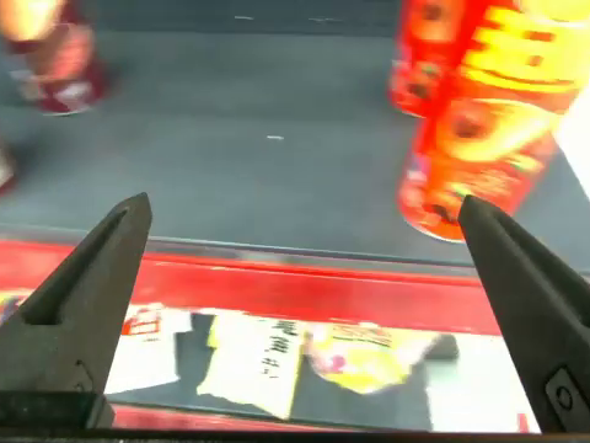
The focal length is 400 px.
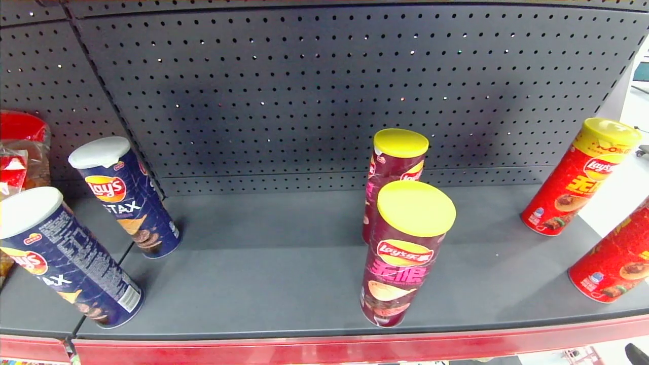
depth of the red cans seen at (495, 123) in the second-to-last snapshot 0.192 metres
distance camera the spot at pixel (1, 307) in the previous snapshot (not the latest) 0.625 metres
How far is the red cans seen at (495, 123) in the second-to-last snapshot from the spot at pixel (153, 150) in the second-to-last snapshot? 0.234 metres
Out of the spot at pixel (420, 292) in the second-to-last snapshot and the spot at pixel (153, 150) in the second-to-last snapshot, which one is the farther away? The spot at pixel (153, 150) in the second-to-last snapshot
